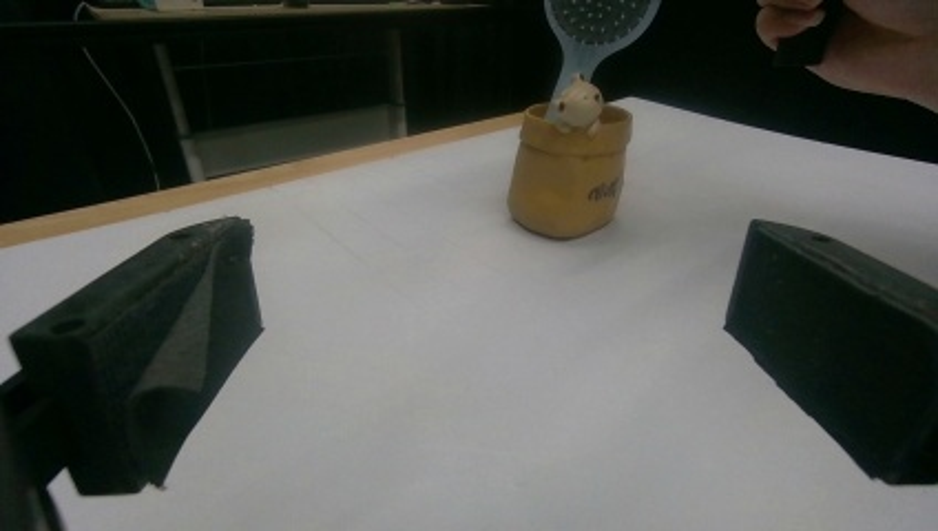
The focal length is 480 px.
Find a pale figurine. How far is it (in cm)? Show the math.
Location: (578, 105)
Endpoints: (575, 127), (583, 79)
Apparent span = sqrt((583 - 575)^2 + (127 - 79)^2) = 49 px
Real span: about 2.9 cm
Distance = focal length * real span / apparent span = 480 * 2.9 / 49 = 28.4 cm
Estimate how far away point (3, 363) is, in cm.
22.0
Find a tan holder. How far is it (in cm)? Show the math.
Location: (565, 193)
Endpoints: (517, 160), (621, 178)
Apparent span = sqrt((621 - 517)^2 + (178 - 160)^2) = 106 px
Real span: about 7.3 cm
Distance = focal length * real span / apparent span = 480 * 7.3 / 106 = 33.1 cm
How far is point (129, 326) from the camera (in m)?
0.06
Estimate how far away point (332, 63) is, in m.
1.74
